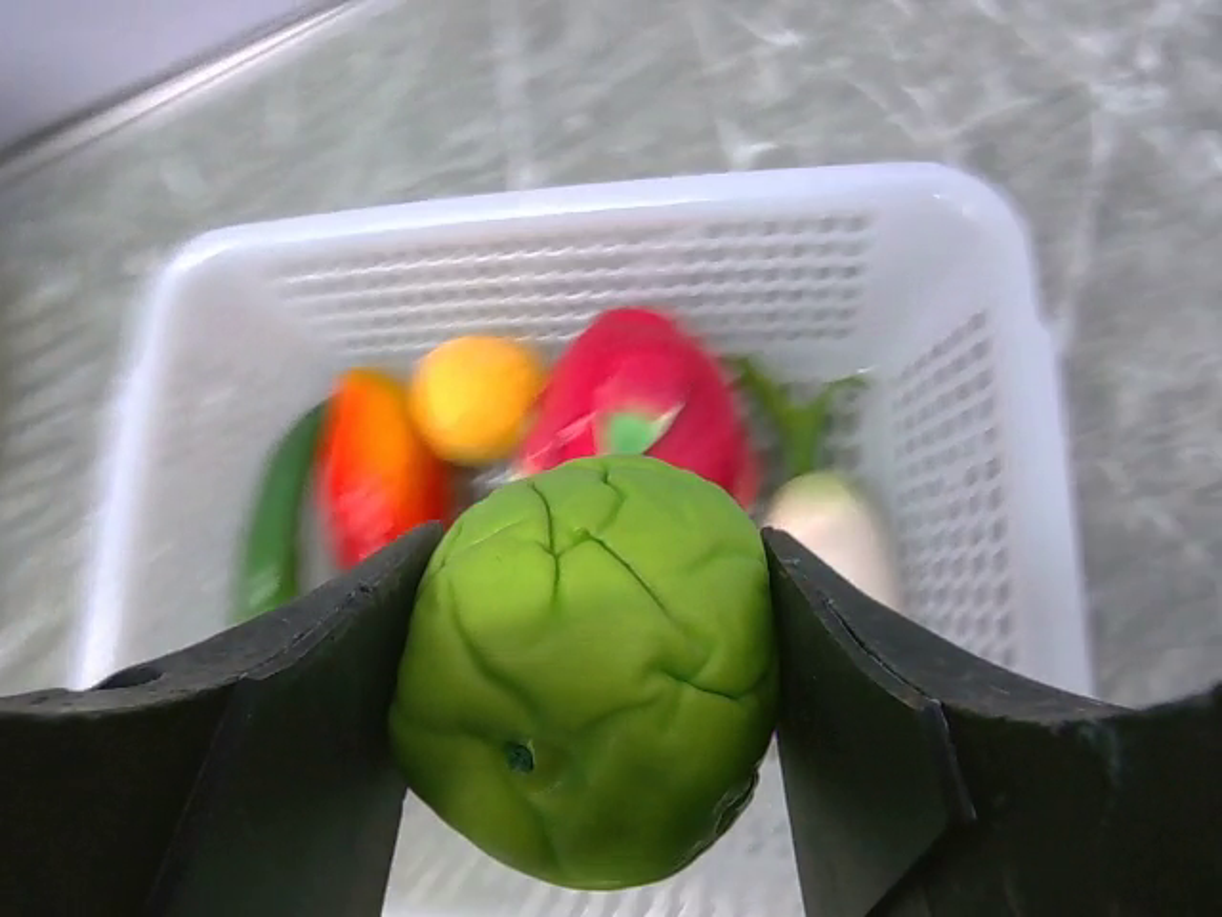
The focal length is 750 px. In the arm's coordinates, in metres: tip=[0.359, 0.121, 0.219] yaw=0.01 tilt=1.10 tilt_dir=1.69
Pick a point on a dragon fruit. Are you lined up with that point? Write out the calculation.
Dragon fruit: pixel (640, 392)
Going straight down, the gripper lands at: (599, 547)
Error right in the image ~ -0.015 m (measured in the arm's xy plane; from this camera angle, the point appears right of the landing spot)
Error up in the image ~ 0.067 m
Image right, in the arm's axes = (cos(yaw), sin(yaw)) = (cos(0.01), sin(0.01)) = (1.000, 0.010)
Image up, in the arm's axes = (-sin(yaw), cos(yaw)) = (-0.010, 1.000)
Move = error right * image right + error up * image up = -0.015 * (1.000, 0.010) + 0.067 * (-0.010, 1.000) = (-0.016, 0.067) m
New position = tip + move = (0.359, 0.121) + (-0.016, 0.067) = (0.343, 0.188) m
Length of the move = sqrt((-0.016)**2 + 0.067**2) = 0.069 m
Lined up (within 0.02 m)? 0.069 >= 0.02, so no
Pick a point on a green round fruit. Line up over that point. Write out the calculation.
Green round fruit: pixel (583, 707)
Going straight down, the gripper lands at: (599, 547)
Error right in the image ~ 0.009 m (measured in the arm's xy plane; from this camera angle, the point appears left of the landing spot)
Error up in the image ~ -0.026 m
Image right, in the arm's axes = (cos(yaw), sin(yaw)) = (cos(0.01), sin(0.01)) = (1.000, 0.010)
Image up, in the arm's axes = (-sin(yaw), cos(yaw)) = (-0.010, 1.000)
Move = error right * image right + error up * image up = 0.009 * (1.000, 0.010) + (-0.026) * (-0.010, 1.000) = (0.009, -0.026) m
New position = tip + move = (0.359, 0.121) + (0.009, -0.026) = (0.368, 0.095) m
Length of the move = sqrt(0.009**2 + (-0.026)**2) = 0.028 m
Lined up already (within 0.02 m)? 0.028 >= 0.02, so no
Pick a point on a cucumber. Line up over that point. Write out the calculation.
Cucumber: pixel (277, 516)
Going straight down, the gripper lands at: (599, 547)
Error right in the image ~ -0.188 m
Error up in the image ~ 0.030 m
Image right, in the arm's axes = (cos(yaw), sin(yaw)) = (cos(0.01), sin(0.01)) = (1.000, 0.010)
Image up, in the arm's axes = (-sin(yaw), cos(yaw)) = (-0.010, 1.000)
Move = error right * image right + error up * image up = -0.188 * (1.000, 0.010) + 0.030 * (-0.010, 1.000) = (-0.188, 0.028) m
New position = tip + move = (0.359, 0.121) + (-0.188, 0.028) = (0.171, 0.149) m
Length of the move = sqrt((-0.188)**2 + 0.028**2) = 0.190 m
Lined up already (within 0.02 m)? 0.190 >= 0.02, so no
